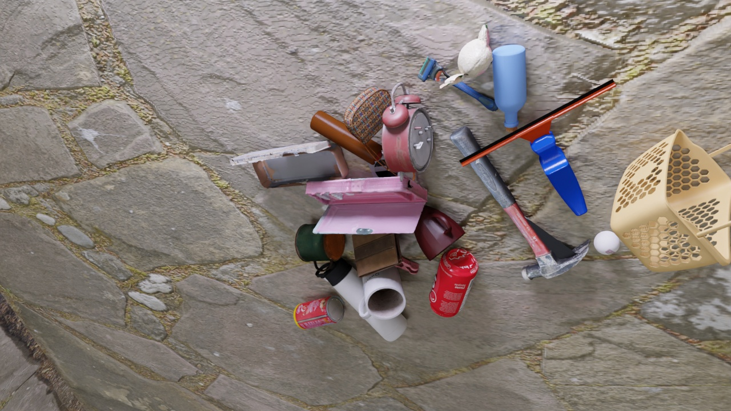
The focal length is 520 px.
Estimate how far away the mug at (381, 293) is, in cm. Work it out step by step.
Edges: (385, 269), (385, 319)
Actual size across the line of sight ~ 10.7 cm
Apparent size = 319 - 269 = 50 px
Distance from the camera = focal length * actual size / apparent size = 520 * 10.7 / 50 = 111.3 cm
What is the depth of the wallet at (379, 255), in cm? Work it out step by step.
Edges: (354, 255), (401, 255)
Actual size across the line of sight ~ 9.7 cm
Apparent size = 401 - 354 = 47 px
Distance from the camera = focal length * actual size / apparent size = 520 * 9.7 / 47 = 107.3 cm
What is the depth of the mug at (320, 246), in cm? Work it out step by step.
Edges: (294, 243), (345, 243)
Actual size across the line of sight ~ 11.1 cm
Apparent size = 345 - 294 = 51 px
Distance from the camera = focal length * actual size / apparent size = 520 * 11.1 / 51 = 113.2 cm
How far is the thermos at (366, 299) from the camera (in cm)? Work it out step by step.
Edges: (315, 263), (395, 339)
Actual size across the line of sight ~ 25.9 cm
Apparent size = sqrt((395 - 315)**2 + (339 - 263)**2) = 110 px
Distance from the camera = focal length * actual size / apparent size = 520 * 25.9 / 110 = 122.4 cm
